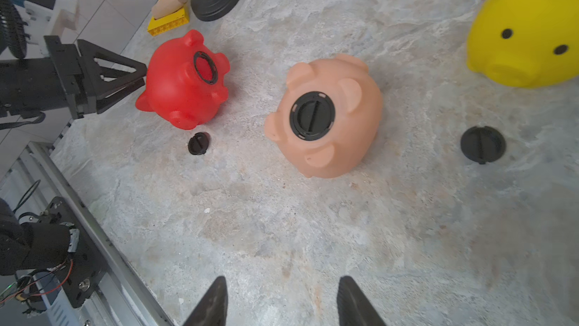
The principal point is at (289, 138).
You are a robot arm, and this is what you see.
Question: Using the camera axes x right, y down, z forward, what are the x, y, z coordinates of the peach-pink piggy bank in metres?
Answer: [0.039, -0.028, 0.218]

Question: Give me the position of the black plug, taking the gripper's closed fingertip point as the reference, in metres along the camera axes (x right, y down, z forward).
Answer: [-0.130, -0.060, 0.278]

